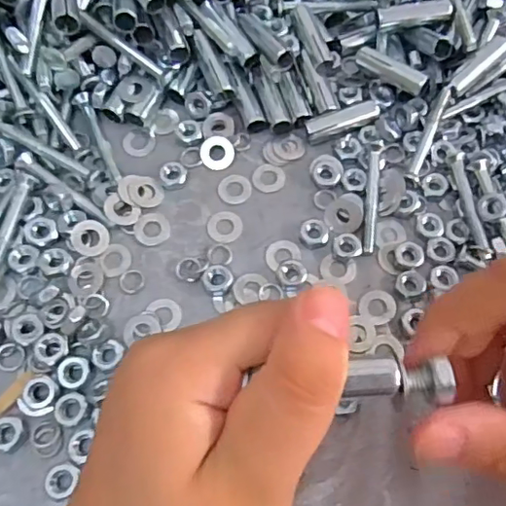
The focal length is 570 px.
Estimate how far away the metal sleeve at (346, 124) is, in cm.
29.0
